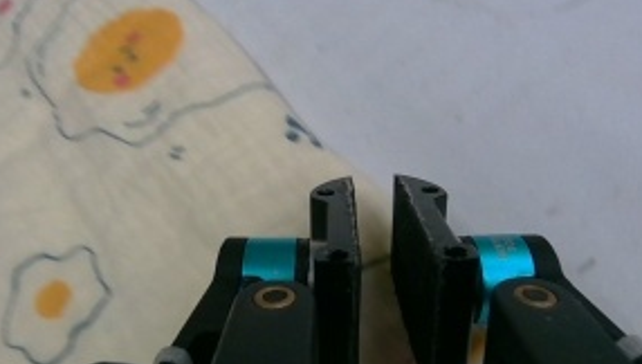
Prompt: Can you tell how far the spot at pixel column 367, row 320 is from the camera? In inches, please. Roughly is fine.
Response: 4 inches

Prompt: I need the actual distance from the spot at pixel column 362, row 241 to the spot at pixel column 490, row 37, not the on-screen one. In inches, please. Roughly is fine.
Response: 3 inches

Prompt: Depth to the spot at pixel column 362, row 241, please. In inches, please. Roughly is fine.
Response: 4 inches

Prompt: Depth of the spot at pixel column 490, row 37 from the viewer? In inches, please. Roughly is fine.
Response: 6 inches

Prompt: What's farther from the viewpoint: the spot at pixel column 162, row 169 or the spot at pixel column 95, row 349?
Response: the spot at pixel column 162, row 169

